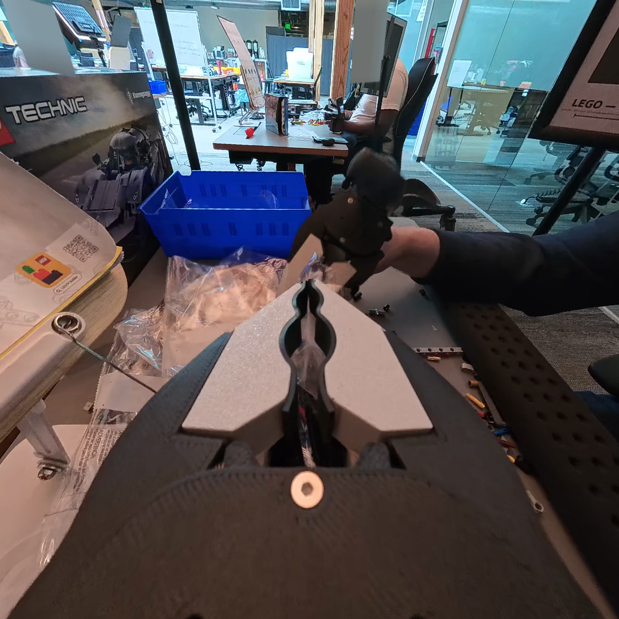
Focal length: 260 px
The blue plastic bin at pixel (x=228, y=214) has a depth from the camera of 17 inches.
Of the dark blue sleeve at pixel (x=522, y=264) and the instruction booklet at pixel (x=43, y=254), the more distant from the viewpoint is the dark blue sleeve.
Pixel (x=135, y=115) appears at a camera distance of 17 inches.
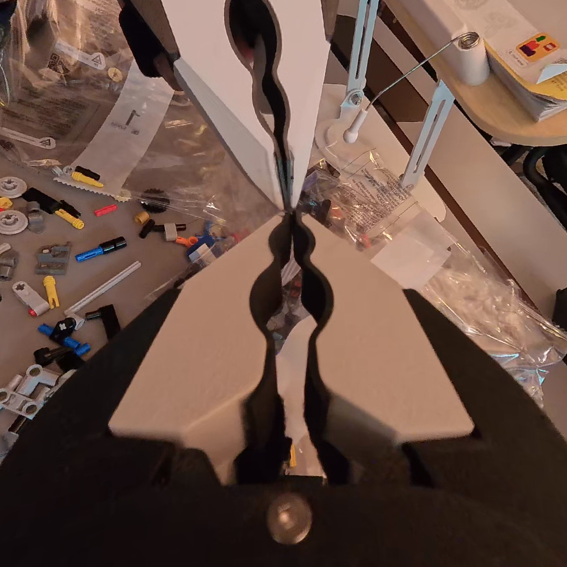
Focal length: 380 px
Pixel (x=516, y=195) has a depth from the camera of 19 inches.
Of pixel (x=54, y=178) and pixel (x=224, y=449), the more distant from the viewpoint is pixel (x=54, y=178).
Pixel (x=497, y=39) appears at a camera distance of 8 inches.
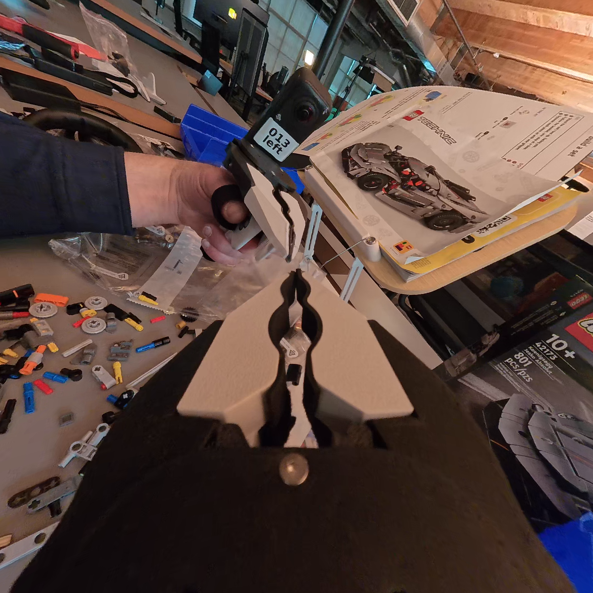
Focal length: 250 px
The tilted wooden stand at pixel (x=449, y=275) has a depth from the camera of 10 inches.
Of the open manual at pixel (x=449, y=167) and pixel (x=13, y=74), the more distant from the viewpoint is pixel (x=13, y=74).
Pixel (x=485, y=430) appears at a camera distance of 14 inches.
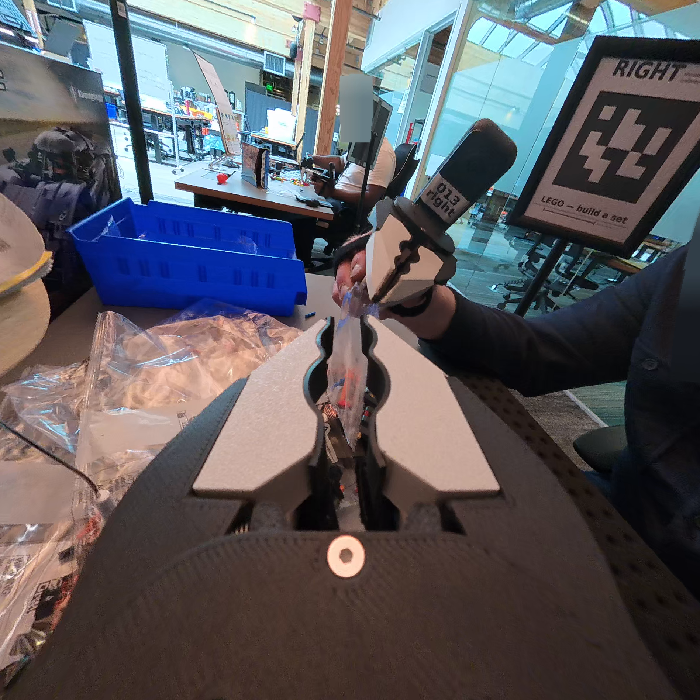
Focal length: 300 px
Pixel (x=113, y=483) has a depth from the camera of 7 inches.
Of the blue bin at pixel (x=194, y=256) and pixel (x=632, y=75), the more distant from the viewpoint is pixel (x=632, y=75).
Pixel (x=240, y=375) appears at a camera distance of 12 inches.
